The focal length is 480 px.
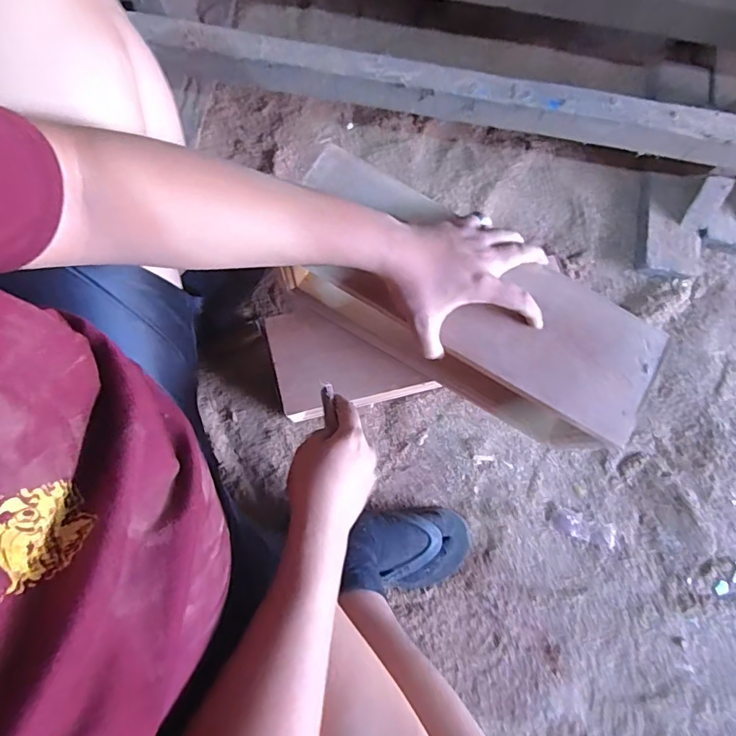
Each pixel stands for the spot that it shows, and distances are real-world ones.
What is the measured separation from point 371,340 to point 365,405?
0.172 meters

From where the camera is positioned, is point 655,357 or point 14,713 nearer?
point 14,713

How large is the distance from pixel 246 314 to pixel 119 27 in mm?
435

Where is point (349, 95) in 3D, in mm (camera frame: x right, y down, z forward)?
(-24, -350, 607)

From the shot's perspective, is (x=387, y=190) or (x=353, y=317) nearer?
(x=387, y=190)

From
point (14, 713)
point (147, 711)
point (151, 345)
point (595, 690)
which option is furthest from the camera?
point (595, 690)

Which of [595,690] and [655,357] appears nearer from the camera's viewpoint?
[655,357]

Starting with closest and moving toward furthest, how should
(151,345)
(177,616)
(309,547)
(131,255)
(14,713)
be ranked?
(14,713)
(177,616)
(131,255)
(309,547)
(151,345)

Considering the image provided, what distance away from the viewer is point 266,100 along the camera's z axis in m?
0.788

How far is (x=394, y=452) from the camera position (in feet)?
2.425

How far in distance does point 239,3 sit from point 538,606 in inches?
42.75

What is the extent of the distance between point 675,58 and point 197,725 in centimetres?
108.8

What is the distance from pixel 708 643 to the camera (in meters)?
0.711

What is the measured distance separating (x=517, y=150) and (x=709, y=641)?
2.597 ft

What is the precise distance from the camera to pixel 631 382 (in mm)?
461

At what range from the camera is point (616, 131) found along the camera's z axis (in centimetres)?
59.8

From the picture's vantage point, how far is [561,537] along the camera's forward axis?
2.404 ft

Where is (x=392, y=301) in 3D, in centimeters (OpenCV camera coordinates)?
(2.3, -6.5, 46.4)

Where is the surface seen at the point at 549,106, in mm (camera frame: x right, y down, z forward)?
(221, -319, 579)

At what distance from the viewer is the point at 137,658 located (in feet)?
0.807

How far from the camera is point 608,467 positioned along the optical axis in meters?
0.754

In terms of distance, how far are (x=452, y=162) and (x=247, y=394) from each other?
505 mm

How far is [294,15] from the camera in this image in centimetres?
82.2
